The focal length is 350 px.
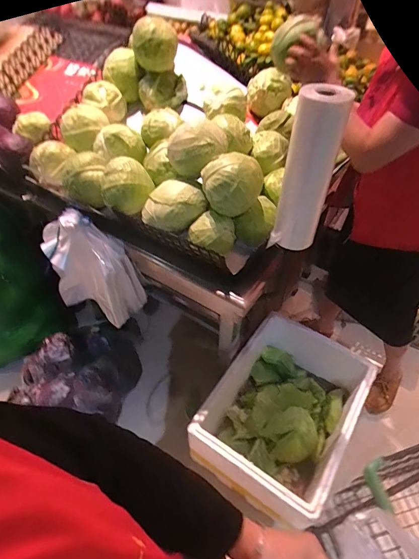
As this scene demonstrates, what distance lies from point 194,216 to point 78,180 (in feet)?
1.209

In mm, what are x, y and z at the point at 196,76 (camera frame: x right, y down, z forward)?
(-44, -685, 1177)

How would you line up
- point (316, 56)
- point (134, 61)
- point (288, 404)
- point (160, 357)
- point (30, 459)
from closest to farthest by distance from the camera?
point (30, 459) → point (316, 56) → point (134, 61) → point (288, 404) → point (160, 357)

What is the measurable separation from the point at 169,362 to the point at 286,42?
128.3 cm

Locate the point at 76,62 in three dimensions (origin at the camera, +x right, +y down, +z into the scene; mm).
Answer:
(-459, -752, 1208)

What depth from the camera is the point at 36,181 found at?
1.138 m

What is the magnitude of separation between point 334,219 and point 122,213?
118.7 centimetres

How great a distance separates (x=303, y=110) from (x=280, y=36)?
366 mm

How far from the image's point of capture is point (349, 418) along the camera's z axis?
1.148 m

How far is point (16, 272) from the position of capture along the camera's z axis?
135.2 centimetres

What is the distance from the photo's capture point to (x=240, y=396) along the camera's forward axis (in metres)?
1.441

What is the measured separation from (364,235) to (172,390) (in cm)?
102.8

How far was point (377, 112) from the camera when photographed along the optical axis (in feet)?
2.818

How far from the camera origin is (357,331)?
1.670 meters

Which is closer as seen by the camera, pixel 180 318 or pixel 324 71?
pixel 324 71

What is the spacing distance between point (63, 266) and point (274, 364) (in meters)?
0.924

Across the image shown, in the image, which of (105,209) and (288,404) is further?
(288,404)

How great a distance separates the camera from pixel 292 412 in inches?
50.55

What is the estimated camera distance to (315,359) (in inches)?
59.01

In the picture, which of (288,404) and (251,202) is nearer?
(251,202)

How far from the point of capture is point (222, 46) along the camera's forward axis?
125.5 centimetres

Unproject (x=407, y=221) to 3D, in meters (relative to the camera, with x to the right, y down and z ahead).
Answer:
(0.574, -0.168, 1.010)

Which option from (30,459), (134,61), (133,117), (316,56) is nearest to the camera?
(30,459)
